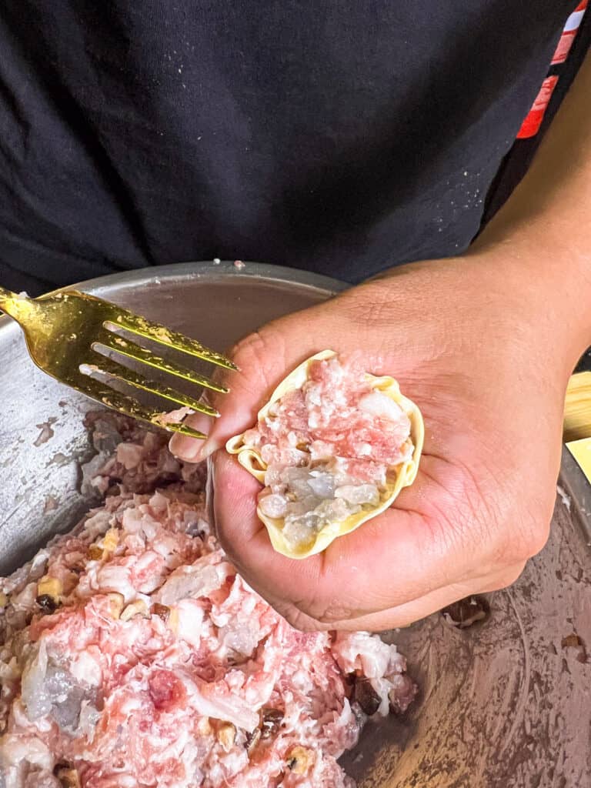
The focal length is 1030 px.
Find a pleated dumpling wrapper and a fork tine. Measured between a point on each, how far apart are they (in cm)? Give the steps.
Pleated dumpling wrapper: pixel (328, 452), depth: about 29.3 cm
Fork tine: pixel (129, 405), depth: about 30.5 cm
Offset in the image plane: about 6.0 cm
Depth offset = 30.5 - 29.3 = 1.2 cm
Total distance = sqrt(offset in the image plane^2 + depth offset^2) = sqrt(6.0^2 + 1.2^2) = 6.1 cm
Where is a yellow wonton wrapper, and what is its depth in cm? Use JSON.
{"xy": [354, 520], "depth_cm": 27.9}
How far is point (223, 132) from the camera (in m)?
0.37
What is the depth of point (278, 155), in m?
0.39
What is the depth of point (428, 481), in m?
0.28
